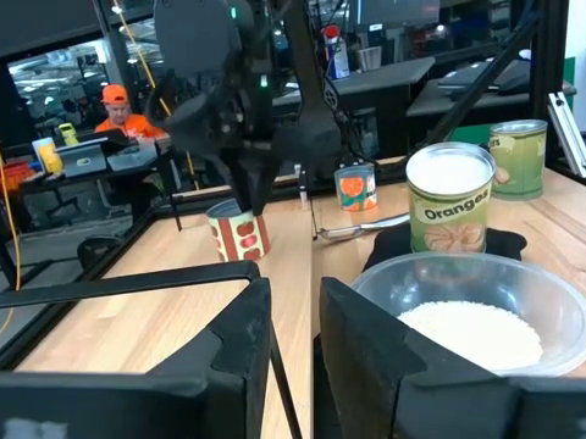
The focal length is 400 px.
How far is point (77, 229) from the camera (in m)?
4.093
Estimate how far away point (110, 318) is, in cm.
48.8
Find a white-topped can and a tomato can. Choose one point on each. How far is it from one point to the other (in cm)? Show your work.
White-topped can: pixel (452, 166), depth ≈ 33.1 cm
Tomato can: pixel (241, 235), depth ≈ 44.9 cm
Offset in the image plane ≈ 19.2 cm
Depth offset = 44.9 − 33.1 = 11.8 cm
Straight-line distance = √(offset in the image plane² + depth offset²) = √(19.2² + 11.8²) = 22.5 cm
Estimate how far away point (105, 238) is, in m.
0.691
